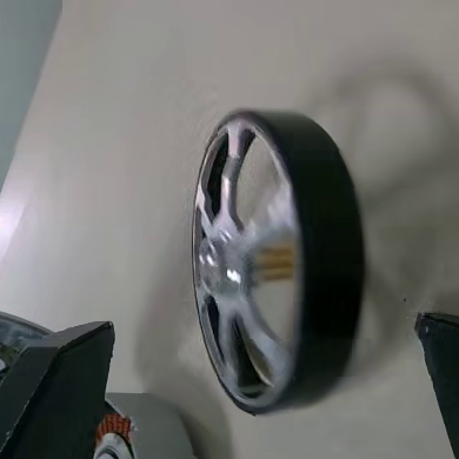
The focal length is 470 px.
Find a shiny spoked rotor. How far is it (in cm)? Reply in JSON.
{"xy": [300, 238], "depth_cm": 8.3}
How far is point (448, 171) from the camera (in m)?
0.108
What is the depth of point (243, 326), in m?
0.124
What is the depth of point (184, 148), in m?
0.230
